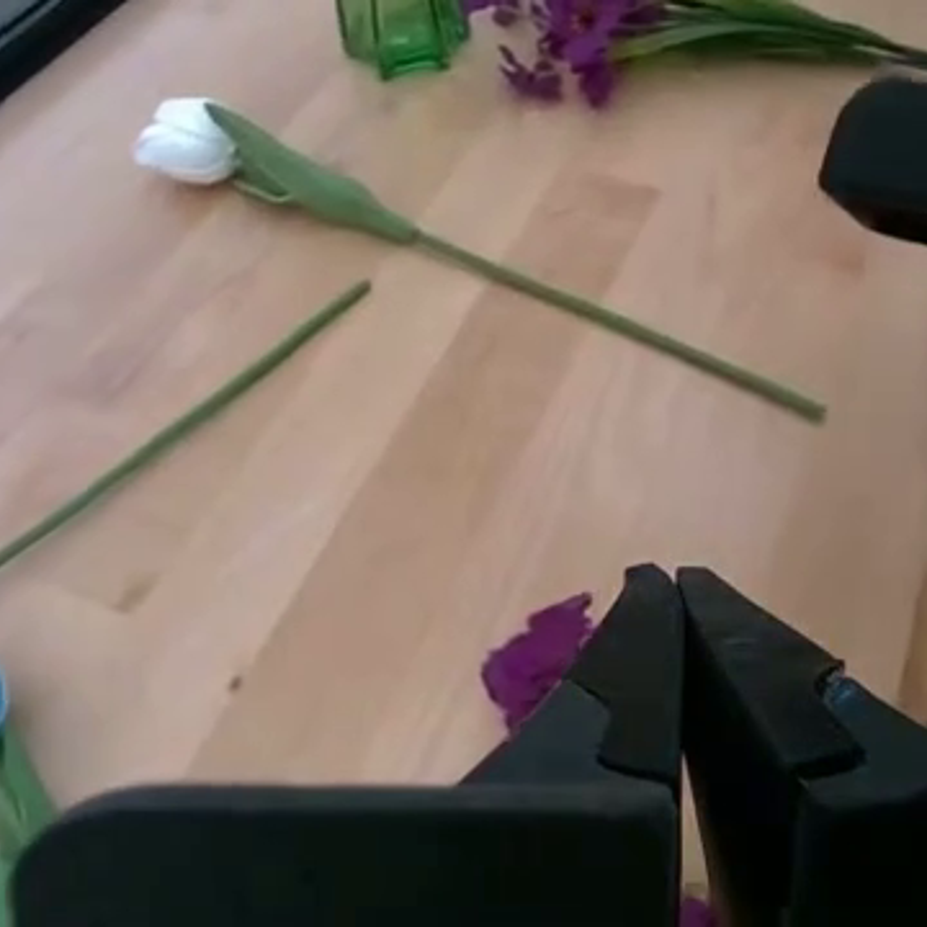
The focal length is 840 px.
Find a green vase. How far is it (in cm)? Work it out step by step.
Location: (402, 52)
Endpoints: (343, 39), (464, 39)
Size in pixels = 464 - 343 = 121 px
True size ≈ 6.1 cm
Depth = focal length · true size / size in pixels = 840 · 6.1 / 121 = 42.3 cm
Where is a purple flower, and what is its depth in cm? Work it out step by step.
Location: (526, 665)
Endpoints: (493, 701), (588, 606)
Size in pixels = √((588 - 493)² + (701 - 606)²) = 134 px
True size ≈ 4.0 cm
Depth = focal length · true size / size in pixels = 840 · 4.0 / 134 = 25.1 cm
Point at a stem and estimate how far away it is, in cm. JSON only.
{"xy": [459, 256], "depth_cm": 35.2}
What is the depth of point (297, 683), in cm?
25.9
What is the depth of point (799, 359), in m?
0.316
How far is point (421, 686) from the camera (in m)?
0.257
